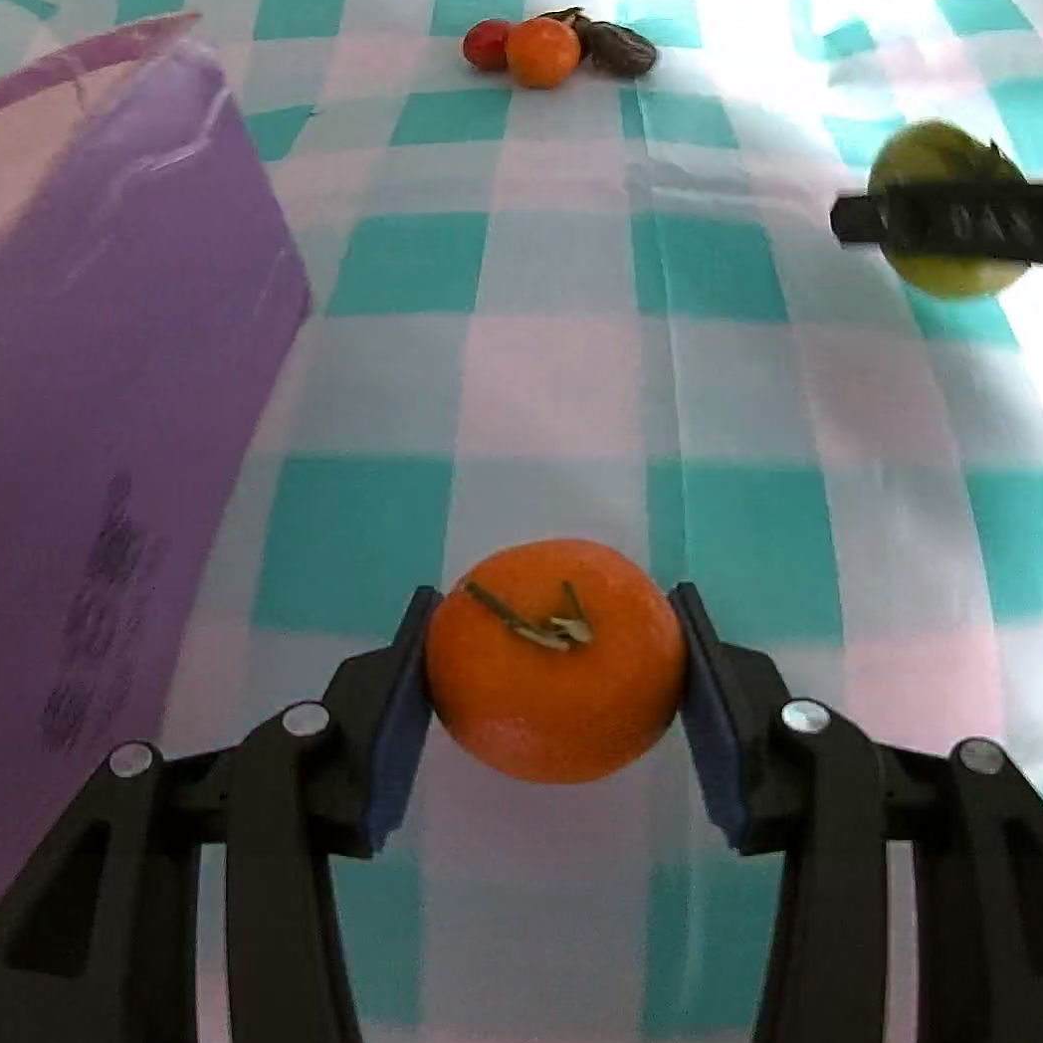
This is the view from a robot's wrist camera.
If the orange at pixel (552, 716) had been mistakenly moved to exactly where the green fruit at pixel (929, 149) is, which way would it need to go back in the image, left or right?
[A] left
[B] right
A
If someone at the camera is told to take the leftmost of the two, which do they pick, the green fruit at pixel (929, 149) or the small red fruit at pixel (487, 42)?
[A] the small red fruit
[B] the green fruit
A
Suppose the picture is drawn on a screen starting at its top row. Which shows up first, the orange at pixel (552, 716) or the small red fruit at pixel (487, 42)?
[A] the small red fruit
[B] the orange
A
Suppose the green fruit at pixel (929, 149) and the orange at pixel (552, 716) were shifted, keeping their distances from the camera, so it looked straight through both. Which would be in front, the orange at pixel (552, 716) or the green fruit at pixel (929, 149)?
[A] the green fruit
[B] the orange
B
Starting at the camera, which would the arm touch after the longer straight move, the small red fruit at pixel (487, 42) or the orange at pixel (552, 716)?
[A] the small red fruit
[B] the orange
A
